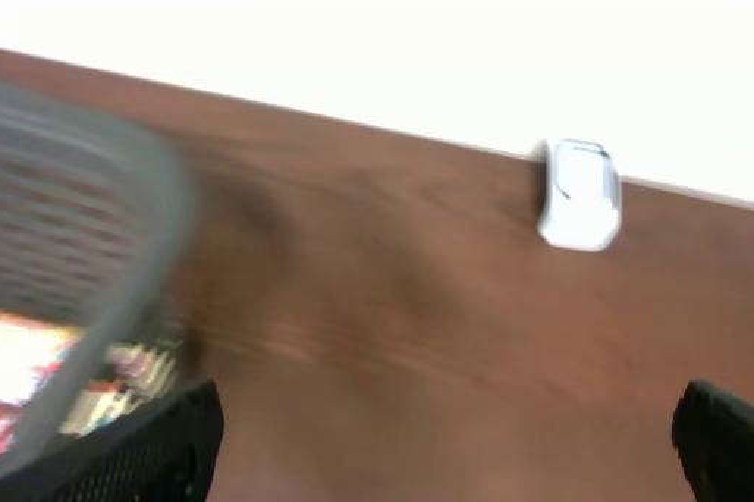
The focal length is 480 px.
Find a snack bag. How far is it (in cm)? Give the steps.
Pixel: (22, 347)
Opposite edges: (7, 405), (27, 319)
Size in pixels = sqrt((27 - 7)**2 + (405 - 319)**2) = 88 px
True size ~ 6.7 cm
Distance from the camera = focal length * true size / size in pixels = 480 * 6.7 / 88 = 36.5 cm
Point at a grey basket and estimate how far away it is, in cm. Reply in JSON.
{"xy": [81, 184], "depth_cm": 26.9}
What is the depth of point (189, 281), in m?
0.50
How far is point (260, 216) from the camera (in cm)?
56.3
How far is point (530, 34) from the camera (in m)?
0.56
